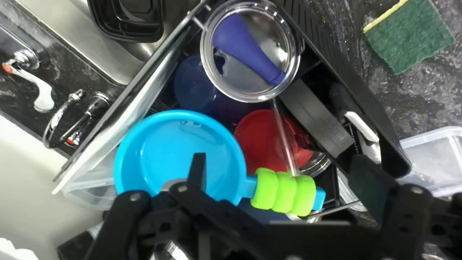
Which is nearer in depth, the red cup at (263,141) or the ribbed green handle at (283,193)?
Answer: The ribbed green handle.
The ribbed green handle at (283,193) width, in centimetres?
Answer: 3.7 centimetres.
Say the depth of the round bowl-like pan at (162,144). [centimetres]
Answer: 27.1 centimetres.
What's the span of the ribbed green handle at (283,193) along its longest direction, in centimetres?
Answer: 5.3 centimetres.
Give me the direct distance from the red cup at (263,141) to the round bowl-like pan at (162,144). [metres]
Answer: 0.112 metres.
